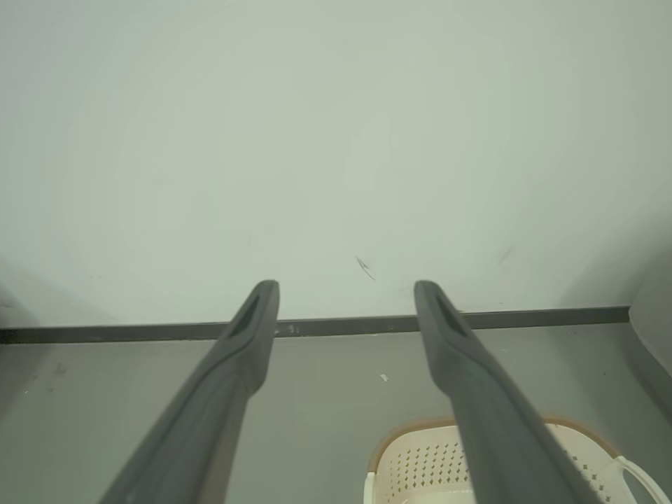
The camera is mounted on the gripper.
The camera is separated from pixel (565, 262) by 594 millimetres.
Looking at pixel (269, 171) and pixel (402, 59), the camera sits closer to pixel (402, 59).
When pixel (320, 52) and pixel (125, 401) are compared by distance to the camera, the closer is pixel (320, 52).
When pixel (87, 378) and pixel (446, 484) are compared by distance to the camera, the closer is pixel (446, 484).
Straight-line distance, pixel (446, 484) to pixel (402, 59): 552 millimetres.
